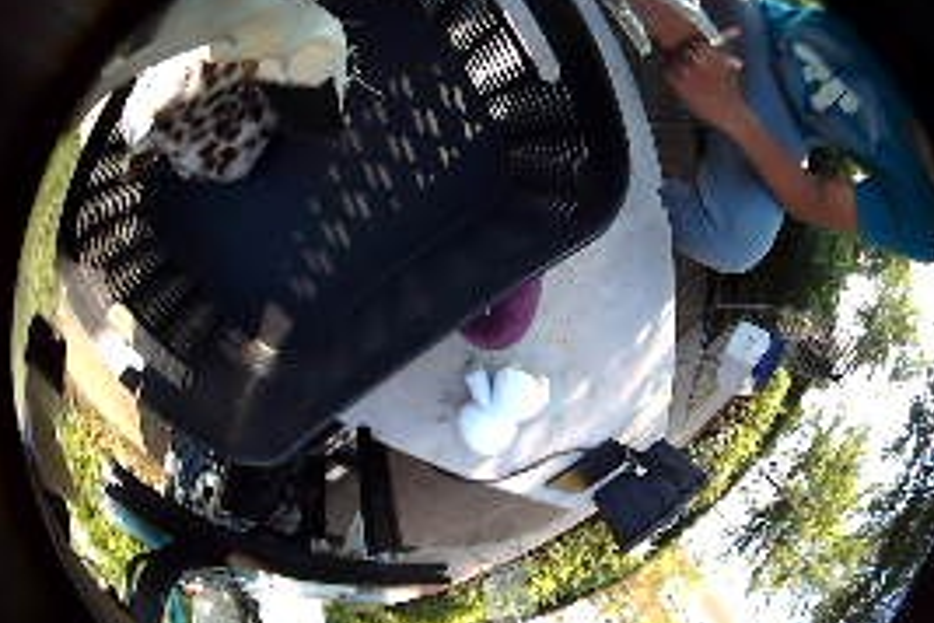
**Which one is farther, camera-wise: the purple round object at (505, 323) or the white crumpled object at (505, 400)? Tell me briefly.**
The white crumpled object is further.

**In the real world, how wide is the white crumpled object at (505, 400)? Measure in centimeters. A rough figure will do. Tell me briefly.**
Approximately 11 centimetres.

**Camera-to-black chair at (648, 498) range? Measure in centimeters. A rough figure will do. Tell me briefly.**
The black chair at (648, 498) sits about 88 centimetres away.

